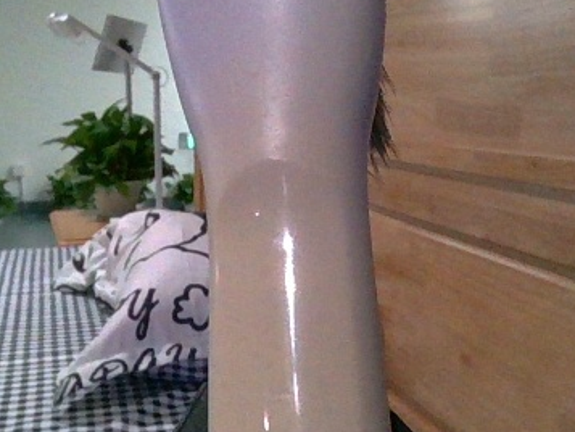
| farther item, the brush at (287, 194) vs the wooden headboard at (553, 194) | the wooden headboard |
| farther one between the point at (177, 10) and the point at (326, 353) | the point at (177, 10) |
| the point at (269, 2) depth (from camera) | 9.8 cm |
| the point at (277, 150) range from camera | 9.1 cm |
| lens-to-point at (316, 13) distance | 9.8 cm |
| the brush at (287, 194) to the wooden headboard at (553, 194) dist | 50.3 cm |
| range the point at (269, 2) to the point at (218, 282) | 4.3 cm |
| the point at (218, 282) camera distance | 8.7 cm |
